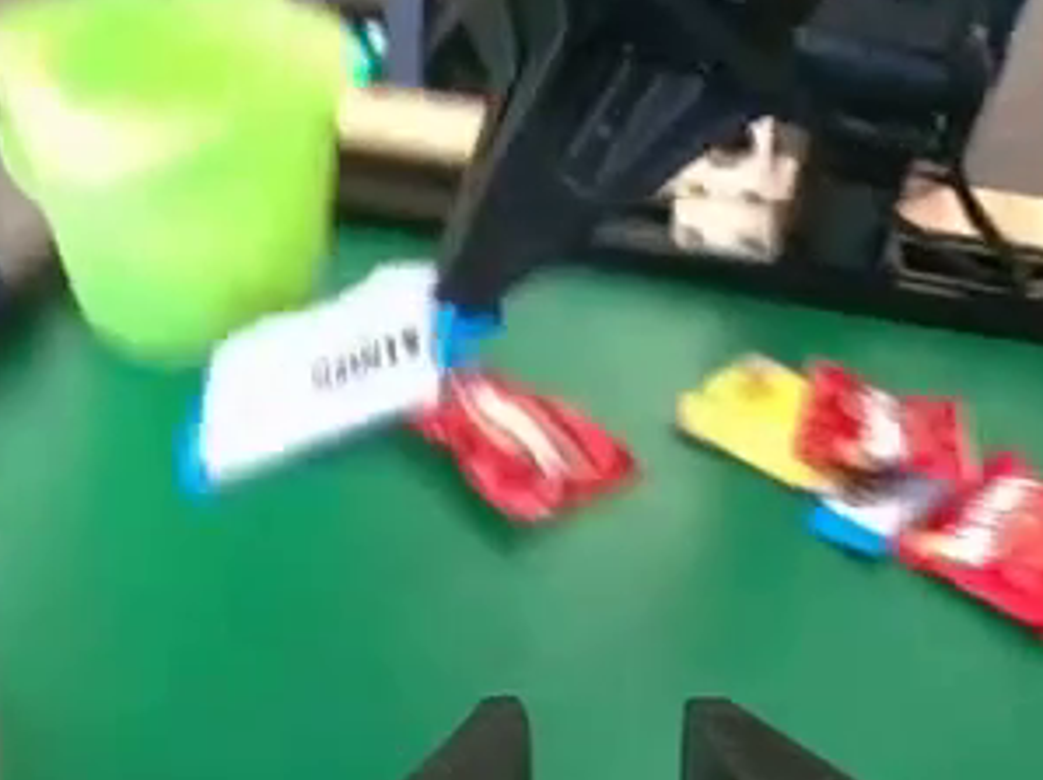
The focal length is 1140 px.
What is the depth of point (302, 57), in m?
0.502
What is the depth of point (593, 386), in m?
0.514
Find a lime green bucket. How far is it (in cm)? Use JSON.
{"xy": [169, 78], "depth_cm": 52.4}
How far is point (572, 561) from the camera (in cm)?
42.7
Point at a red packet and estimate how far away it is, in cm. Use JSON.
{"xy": [1009, 536], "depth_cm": 43.9}
